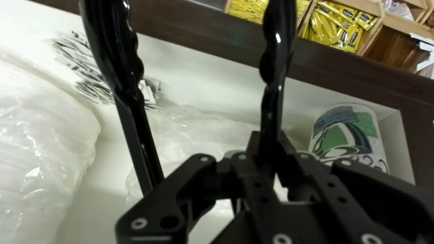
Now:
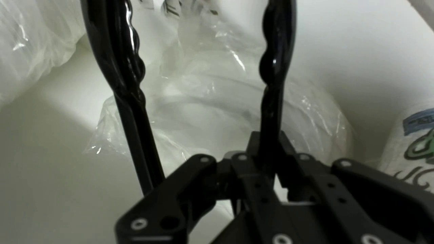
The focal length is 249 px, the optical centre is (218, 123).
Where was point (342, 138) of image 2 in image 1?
hidden
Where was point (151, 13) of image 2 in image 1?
hidden
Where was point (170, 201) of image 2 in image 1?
on the gripper
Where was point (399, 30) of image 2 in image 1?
hidden
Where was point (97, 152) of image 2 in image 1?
hidden
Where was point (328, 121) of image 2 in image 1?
hidden
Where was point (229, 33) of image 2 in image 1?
[181, 112]
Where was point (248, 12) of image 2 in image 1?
[185, 98]
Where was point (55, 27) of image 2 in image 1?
[78, 152]
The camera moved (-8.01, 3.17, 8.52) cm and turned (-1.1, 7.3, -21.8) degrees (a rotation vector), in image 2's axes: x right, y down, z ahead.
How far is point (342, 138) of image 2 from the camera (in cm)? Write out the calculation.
In image 1: hidden, so can't triangulate
Depth by eye ≈ 19.7 cm
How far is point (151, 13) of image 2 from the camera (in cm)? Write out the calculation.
In image 1: hidden, so can't triangulate
Depth by eye ≈ 23.2 cm
